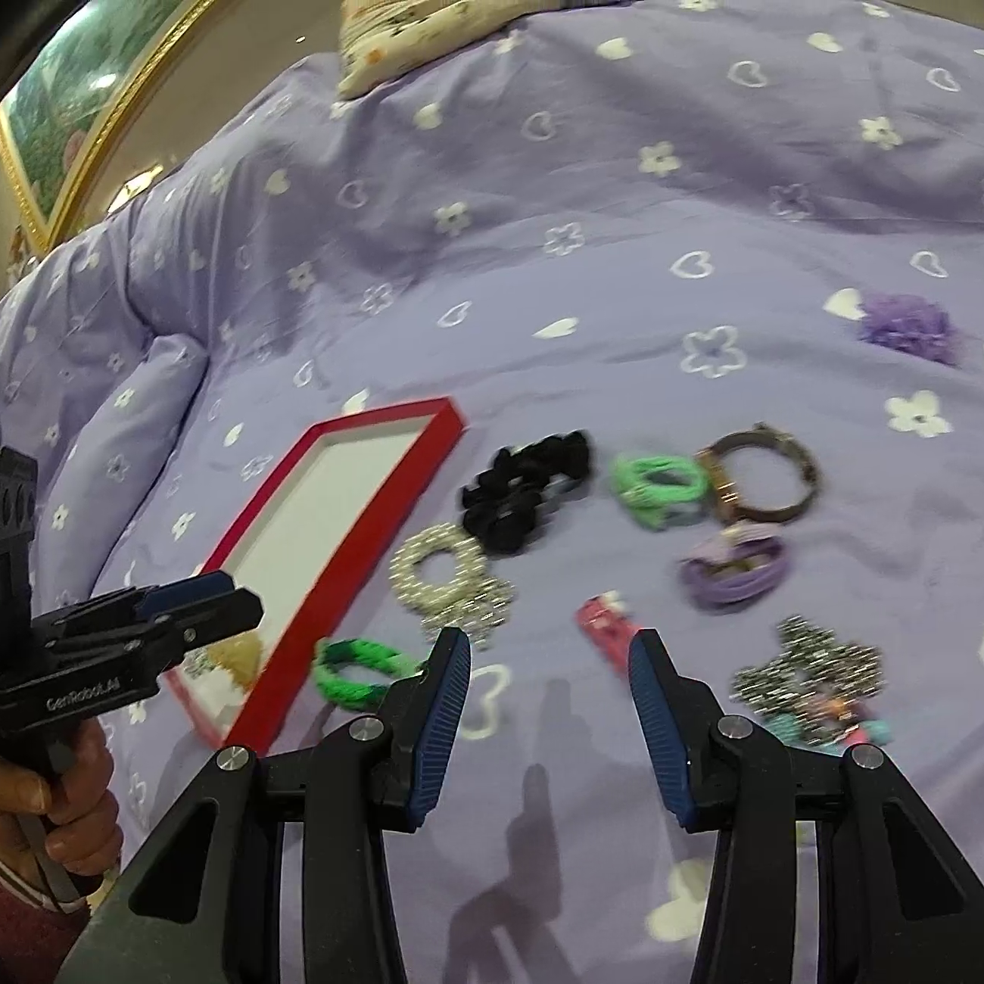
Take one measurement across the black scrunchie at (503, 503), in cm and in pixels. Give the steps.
Real size ≈ 7.7 cm
Edges: (475, 537), (569, 433)
Size in the image = √((569 - 475)² + (537 - 433)²) = 140 px
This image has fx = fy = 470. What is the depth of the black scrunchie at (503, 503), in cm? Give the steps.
Distance from the camera = focal length × real size / size in the image = 470 × 7.7 / 140 = 25.9 cm
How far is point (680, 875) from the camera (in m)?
0.12
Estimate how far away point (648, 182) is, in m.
0.39
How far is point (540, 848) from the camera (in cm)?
14.3
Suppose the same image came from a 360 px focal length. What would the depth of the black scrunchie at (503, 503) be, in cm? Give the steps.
Distance from the camera = focal length × real size / size in the image = 360 × 7.7 / 140 = 19.8 cm
